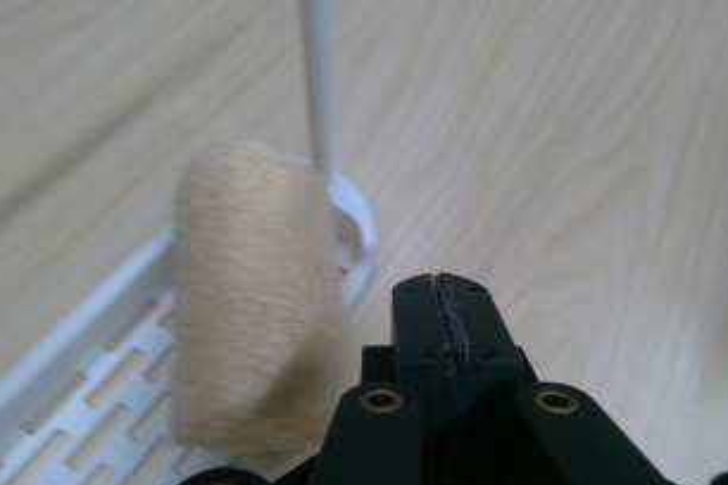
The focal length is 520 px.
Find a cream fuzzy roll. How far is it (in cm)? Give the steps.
Position in the image: (253, 310)
Edges: (261, 146), (261, 452)
Apparent size = 452 − 146 = 306 px
Physical size ≈ 8.1 cm
Depth = focal length × physical size ÷ apparent size = 520 × 8.1 ÷ 306 = 13.8 cm
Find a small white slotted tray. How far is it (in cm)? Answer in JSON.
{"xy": [39, 438], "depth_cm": 15.5}
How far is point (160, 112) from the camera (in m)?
0.217
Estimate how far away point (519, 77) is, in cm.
24.8
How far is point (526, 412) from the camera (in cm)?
7.0
